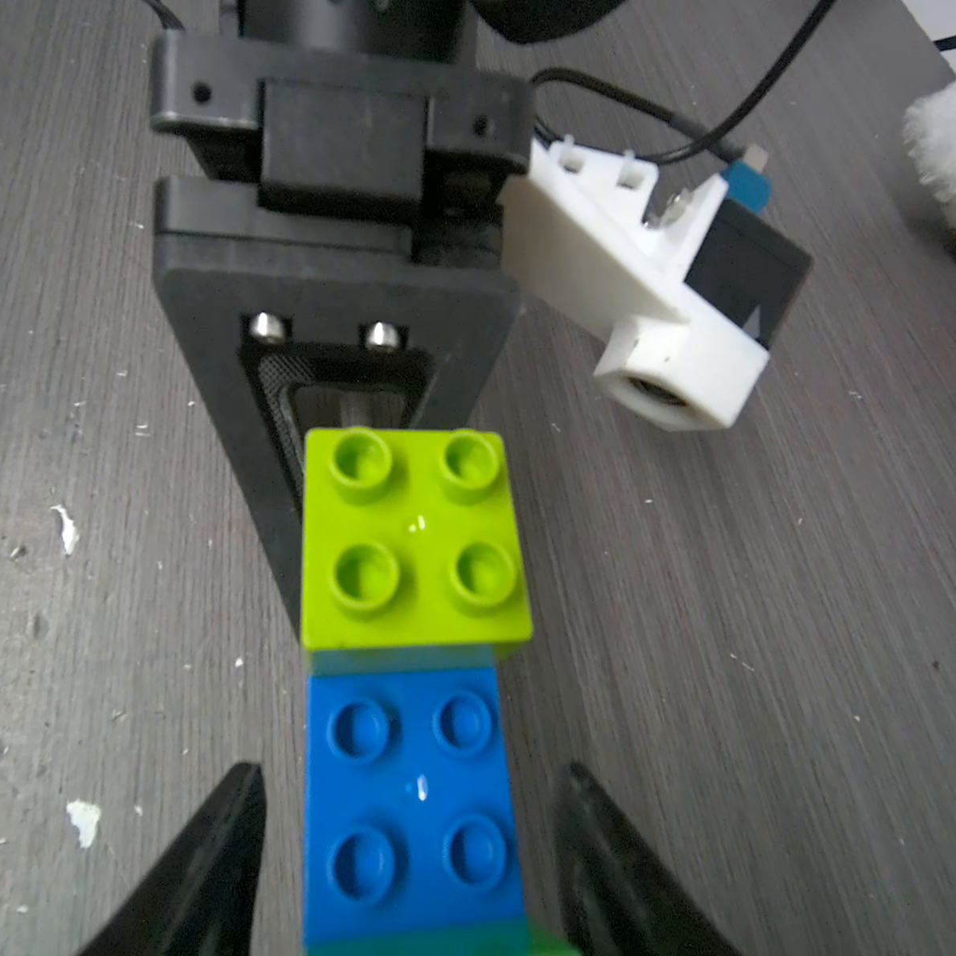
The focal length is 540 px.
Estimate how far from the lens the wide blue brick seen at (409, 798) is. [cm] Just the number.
7.7
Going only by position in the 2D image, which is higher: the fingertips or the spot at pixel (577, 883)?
the fingertips
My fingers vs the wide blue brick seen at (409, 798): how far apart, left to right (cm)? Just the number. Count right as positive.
-0.3
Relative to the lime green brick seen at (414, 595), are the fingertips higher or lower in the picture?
lower
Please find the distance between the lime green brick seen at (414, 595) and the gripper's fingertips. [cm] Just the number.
4.1
